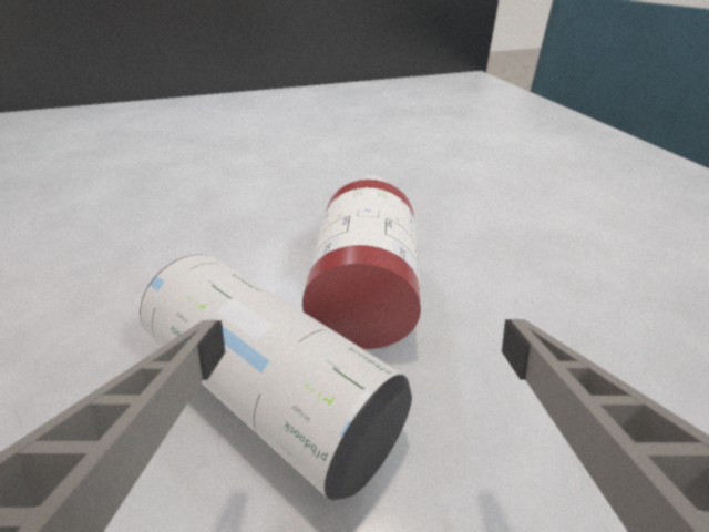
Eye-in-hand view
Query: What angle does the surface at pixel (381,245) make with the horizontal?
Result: 18°
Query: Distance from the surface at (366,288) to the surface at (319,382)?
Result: 6.1 cm
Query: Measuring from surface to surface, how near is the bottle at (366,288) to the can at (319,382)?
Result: 0.5 cm
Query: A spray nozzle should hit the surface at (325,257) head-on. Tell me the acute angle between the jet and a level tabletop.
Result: 51°
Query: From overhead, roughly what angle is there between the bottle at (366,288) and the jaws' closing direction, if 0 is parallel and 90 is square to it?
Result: 86°
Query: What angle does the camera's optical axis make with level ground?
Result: 38°
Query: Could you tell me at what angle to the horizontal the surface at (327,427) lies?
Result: 37°
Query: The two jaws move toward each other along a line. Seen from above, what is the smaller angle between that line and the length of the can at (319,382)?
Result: 38°
